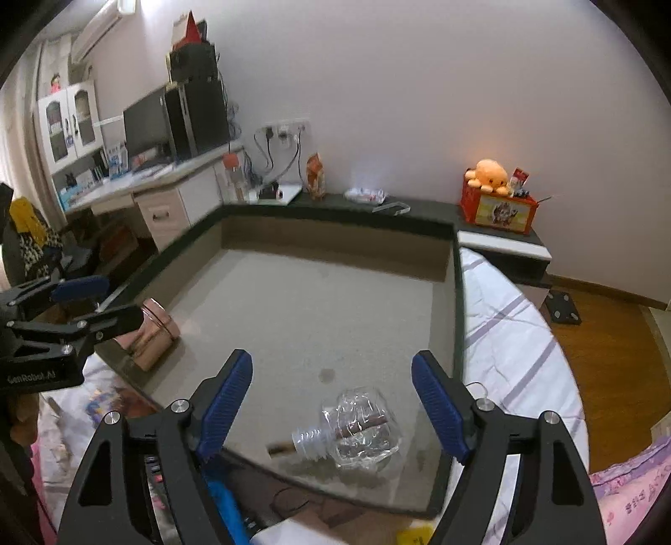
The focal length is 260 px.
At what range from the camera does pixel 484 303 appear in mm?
216

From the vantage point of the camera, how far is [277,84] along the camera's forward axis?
92.3 centimetres

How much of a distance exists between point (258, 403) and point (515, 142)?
1334 millimetres

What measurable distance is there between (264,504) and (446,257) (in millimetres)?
253

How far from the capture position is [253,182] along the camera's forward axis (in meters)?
1.26

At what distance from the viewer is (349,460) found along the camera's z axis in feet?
0.41

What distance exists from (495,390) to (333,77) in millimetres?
1228

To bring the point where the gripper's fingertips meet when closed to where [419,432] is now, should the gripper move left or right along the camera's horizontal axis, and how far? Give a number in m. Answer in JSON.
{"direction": "right", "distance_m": 0.055}

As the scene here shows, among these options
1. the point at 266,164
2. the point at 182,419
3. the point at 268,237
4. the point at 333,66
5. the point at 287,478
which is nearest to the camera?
the point at 182,419

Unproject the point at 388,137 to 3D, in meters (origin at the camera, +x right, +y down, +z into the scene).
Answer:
(0.263, -0.672, 1.002)

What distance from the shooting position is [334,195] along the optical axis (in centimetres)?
123.4

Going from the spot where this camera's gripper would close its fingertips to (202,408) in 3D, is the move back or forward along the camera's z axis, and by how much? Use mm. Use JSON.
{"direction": "back", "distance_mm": 61}

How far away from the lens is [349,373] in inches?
6.99

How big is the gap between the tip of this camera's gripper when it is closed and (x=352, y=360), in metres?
0.06

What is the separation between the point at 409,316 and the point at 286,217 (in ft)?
0.56

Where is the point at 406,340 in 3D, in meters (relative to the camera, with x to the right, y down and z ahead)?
(0.060, 0.042, 0.195)

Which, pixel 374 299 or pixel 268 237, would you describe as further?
pixel 268 237

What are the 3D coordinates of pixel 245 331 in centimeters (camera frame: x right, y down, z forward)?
(-7.3, 3.8, 21.3)

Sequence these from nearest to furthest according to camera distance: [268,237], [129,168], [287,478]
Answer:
[287,478], [268,237], [129,168]

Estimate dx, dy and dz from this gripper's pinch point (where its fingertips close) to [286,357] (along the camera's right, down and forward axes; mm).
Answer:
(-35, 17, 63)

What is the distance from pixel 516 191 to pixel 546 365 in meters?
1.08

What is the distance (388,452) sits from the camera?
0.13 m

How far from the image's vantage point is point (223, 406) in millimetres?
75

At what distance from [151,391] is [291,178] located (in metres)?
1.26

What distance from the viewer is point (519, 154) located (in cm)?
84.4

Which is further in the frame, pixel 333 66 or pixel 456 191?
pixel 456 191

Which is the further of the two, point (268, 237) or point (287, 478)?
point (268, 237)
